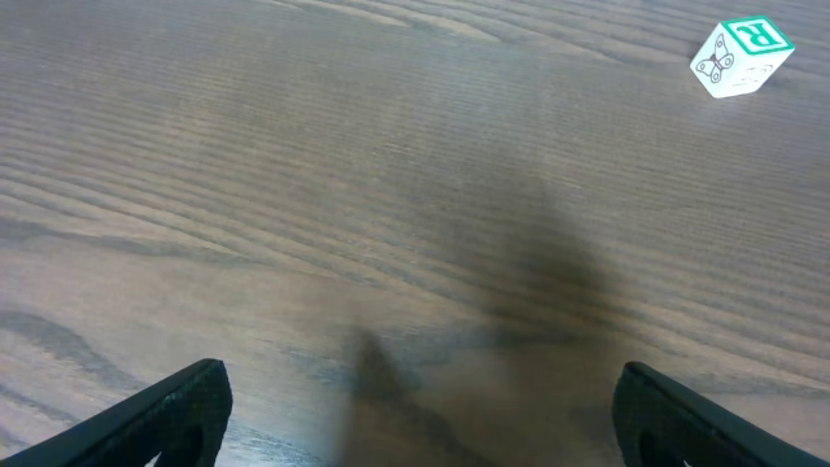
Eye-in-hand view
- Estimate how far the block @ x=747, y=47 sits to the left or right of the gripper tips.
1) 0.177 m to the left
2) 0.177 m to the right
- 2
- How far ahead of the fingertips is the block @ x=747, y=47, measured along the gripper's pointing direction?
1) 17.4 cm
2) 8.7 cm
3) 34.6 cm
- 1
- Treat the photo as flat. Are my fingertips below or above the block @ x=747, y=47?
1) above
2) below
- 2
